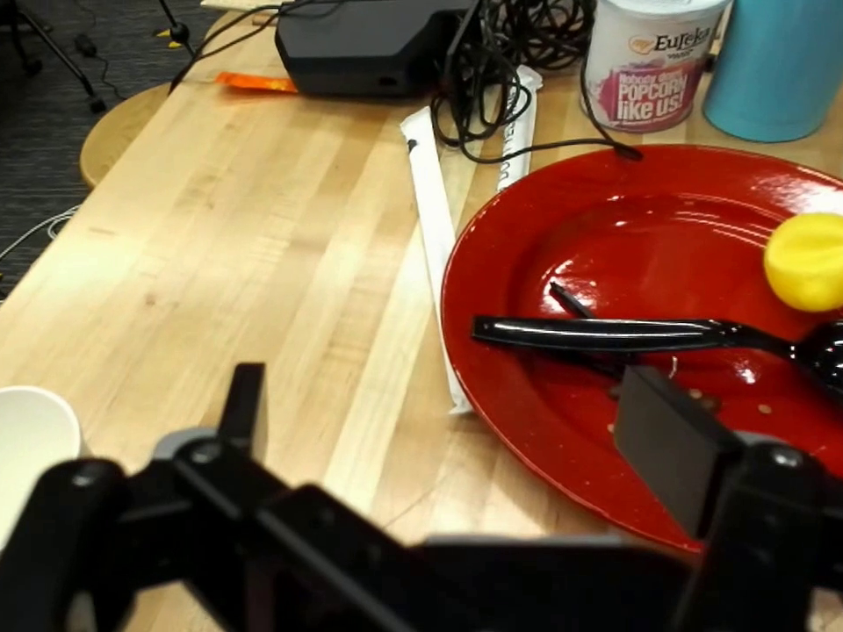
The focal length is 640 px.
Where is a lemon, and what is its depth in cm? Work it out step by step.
Position in the image: (817, 262)
Opposite edges: (819, 212), (819, 312)
Apparent size = 312 − 212 = 100 px
Real size ≈ 5.4 cm
Depth = focal length × real size / apparent size = 640 × 5.4 / 100 = 34.6 cm
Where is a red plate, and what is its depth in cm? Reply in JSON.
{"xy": [528, 227], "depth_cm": 40.5}
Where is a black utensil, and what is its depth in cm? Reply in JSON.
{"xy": [643, 334], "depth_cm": 33.1}
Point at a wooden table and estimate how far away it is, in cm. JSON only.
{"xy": [255, 246], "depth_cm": 45.3}
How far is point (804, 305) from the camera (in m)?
0.34
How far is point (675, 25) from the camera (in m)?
0.40
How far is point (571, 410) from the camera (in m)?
0.34
